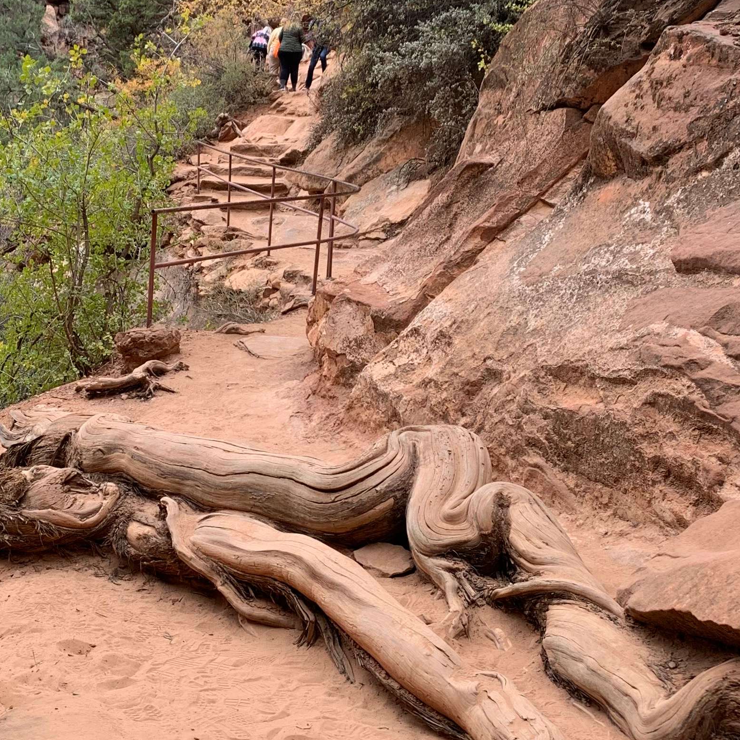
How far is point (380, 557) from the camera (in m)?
5.707
